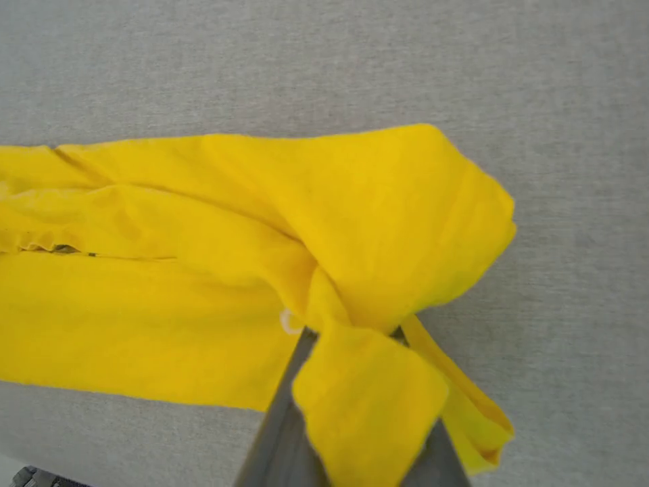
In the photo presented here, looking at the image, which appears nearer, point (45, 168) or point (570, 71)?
point (570, 71)

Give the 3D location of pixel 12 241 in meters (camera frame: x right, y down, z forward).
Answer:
(-0.177, -0.001, 0.197)

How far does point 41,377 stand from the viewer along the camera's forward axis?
0.195 metres

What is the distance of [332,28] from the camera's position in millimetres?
170

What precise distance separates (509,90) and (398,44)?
0.186ft

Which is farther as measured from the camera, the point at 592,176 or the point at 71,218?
the point at 71,218

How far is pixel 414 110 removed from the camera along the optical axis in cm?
14.8

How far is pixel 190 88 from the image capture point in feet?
0.630

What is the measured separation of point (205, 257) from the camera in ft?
0.479

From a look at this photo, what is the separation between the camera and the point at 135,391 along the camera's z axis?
0.173 m

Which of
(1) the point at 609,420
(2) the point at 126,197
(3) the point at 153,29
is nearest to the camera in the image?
(1) the point at 609,420

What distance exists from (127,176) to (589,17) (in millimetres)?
227

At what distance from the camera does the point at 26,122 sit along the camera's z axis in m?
0.234

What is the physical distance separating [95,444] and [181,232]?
0.155 m

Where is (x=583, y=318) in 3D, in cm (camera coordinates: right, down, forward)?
(10.0, 2.9, 12.0)

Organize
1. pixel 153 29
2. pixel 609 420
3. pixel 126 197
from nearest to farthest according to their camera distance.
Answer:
pixel 609 420 < pixel 126 197 < pixel 153 29

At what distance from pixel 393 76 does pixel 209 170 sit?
0.096 metres

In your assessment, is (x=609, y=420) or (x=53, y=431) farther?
(x=53, y=431)

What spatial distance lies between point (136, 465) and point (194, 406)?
0.185ft

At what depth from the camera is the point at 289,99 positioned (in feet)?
0.558

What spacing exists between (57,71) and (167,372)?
21.9 centimetres

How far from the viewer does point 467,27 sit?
0.484 feet

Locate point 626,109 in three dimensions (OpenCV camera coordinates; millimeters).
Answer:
(124, -55, 123)
